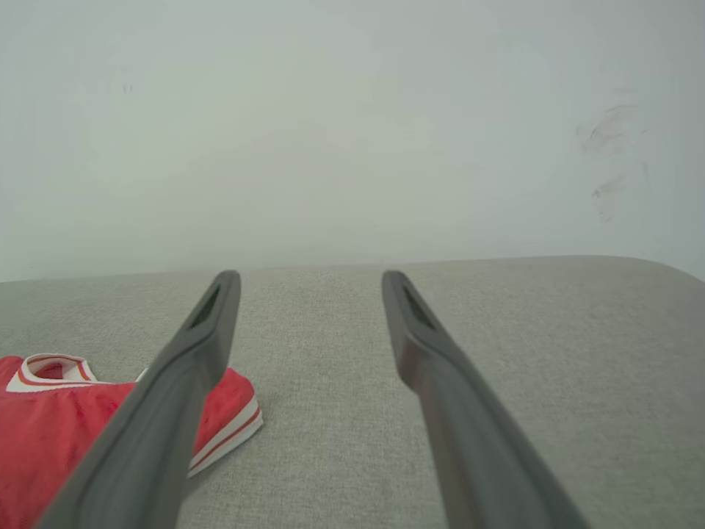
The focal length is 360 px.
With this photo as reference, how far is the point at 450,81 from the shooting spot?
21.08 inches

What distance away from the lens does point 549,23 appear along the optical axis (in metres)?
0.503

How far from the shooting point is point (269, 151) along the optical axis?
58.4 cm

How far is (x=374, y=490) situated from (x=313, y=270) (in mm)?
285

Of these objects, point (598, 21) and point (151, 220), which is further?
point (151, 220)

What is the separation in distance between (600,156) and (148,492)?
2.283ft

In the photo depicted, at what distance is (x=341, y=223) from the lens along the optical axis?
2.095ft

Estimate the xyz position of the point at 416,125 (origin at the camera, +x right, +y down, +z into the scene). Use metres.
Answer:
(0.096, -0.215, 0.563)

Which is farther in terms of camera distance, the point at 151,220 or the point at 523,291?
the point at 151,220

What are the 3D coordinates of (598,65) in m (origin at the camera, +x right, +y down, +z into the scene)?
(0.342, -0.278, 0.525)

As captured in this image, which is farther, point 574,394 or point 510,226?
point 510,226

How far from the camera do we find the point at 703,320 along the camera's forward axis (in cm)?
33.0

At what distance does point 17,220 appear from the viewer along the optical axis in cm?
65.4

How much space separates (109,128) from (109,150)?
40mm

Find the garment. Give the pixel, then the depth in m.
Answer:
(23, 434), 0.158 m

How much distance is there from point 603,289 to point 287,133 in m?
0.467

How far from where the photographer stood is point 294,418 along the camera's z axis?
242mm

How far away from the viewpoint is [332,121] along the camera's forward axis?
0.562m
